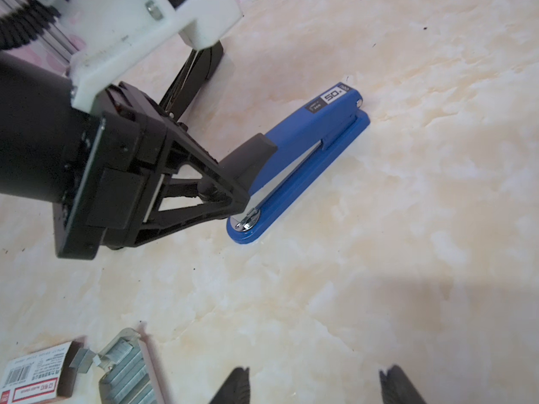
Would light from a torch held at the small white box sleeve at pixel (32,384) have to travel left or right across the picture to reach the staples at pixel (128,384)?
right
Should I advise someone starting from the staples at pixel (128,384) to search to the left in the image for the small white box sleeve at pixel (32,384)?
yes
